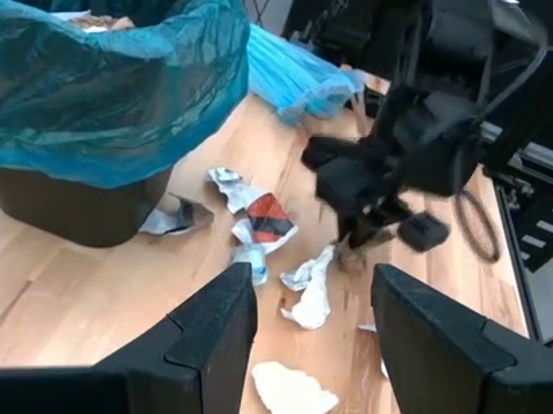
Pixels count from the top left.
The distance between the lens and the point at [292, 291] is 18.8 in.
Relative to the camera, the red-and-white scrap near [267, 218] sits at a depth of 19.6 in.
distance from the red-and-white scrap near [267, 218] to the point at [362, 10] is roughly 16.3 in
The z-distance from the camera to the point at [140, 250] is 17.8 in.
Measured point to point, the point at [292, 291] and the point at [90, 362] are 8.3 in apart.
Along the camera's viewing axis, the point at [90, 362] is 14.2 in out.
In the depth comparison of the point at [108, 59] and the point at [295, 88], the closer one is the point at [108, 59].
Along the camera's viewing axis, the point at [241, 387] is 3.7 in out.
